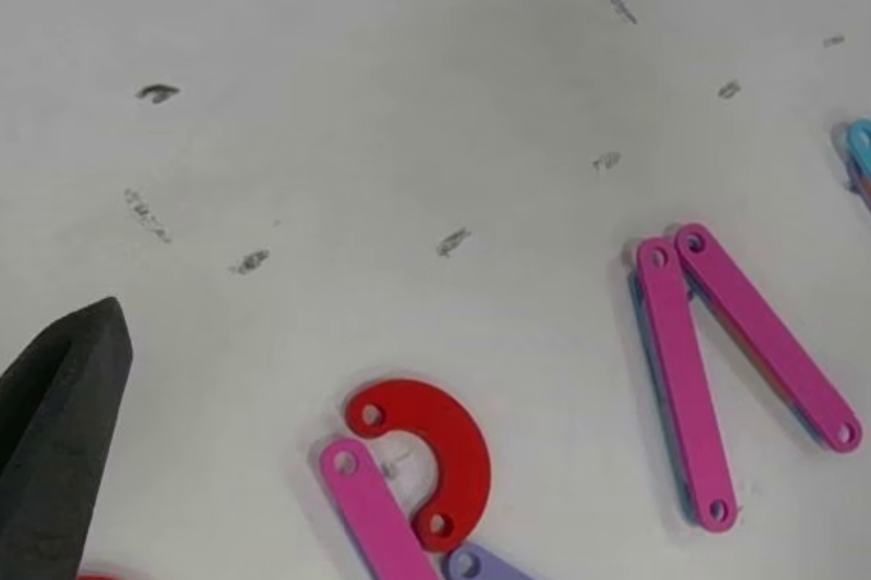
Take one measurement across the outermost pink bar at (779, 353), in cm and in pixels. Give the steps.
Real span ≈ 13.1 cm
Edge pixels: (678, 229), (856, 447)
Span in pixels = √((856 − 678)² + (447 − 229)²) = 281 px
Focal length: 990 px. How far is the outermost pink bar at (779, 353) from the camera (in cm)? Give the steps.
Depth = focal length × real span ÷ span in pixels = 990 × 13.1 ÷ 281 = 46.2 cm
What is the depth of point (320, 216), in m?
0.399
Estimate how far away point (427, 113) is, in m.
0.424
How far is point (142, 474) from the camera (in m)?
0.358
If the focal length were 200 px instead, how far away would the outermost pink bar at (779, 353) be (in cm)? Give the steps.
Depth = focal length × real span ÷ span in pixels = 200 × 13.1 ÷ 281 = 9.3 cm
